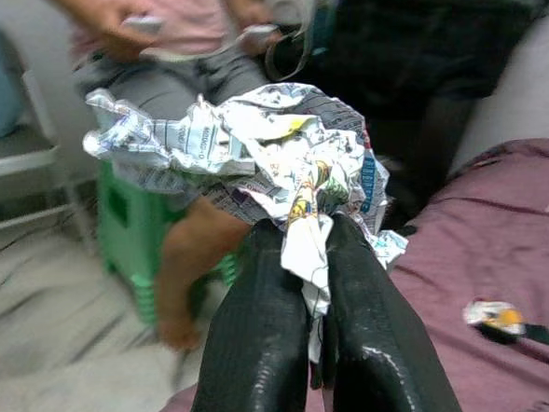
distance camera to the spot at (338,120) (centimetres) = 11.8
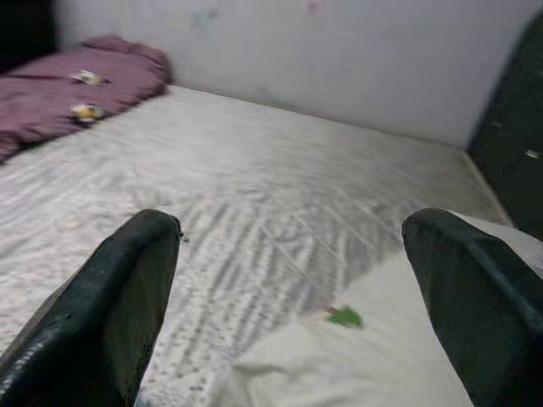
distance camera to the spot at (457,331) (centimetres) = 7.8
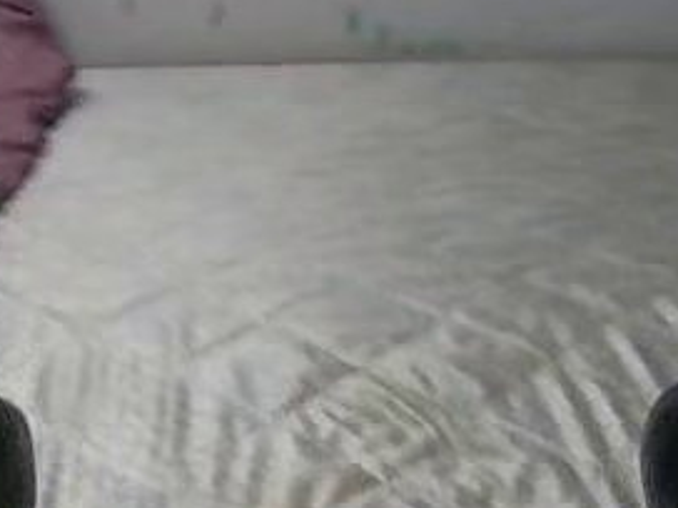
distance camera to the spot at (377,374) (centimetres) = 70.5
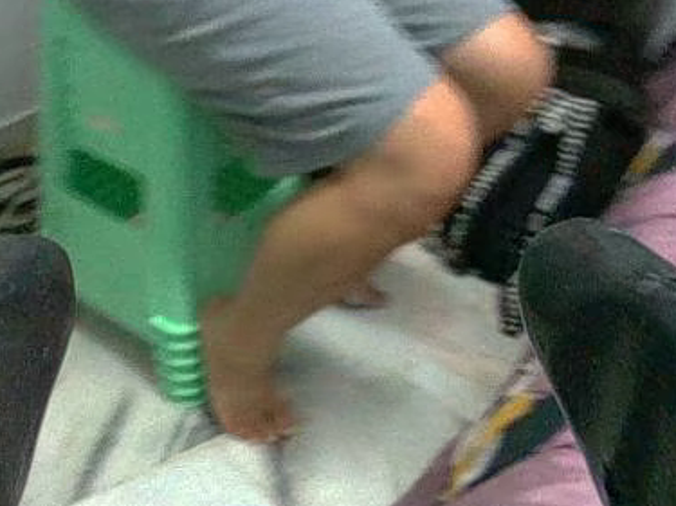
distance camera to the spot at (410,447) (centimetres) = 102.3
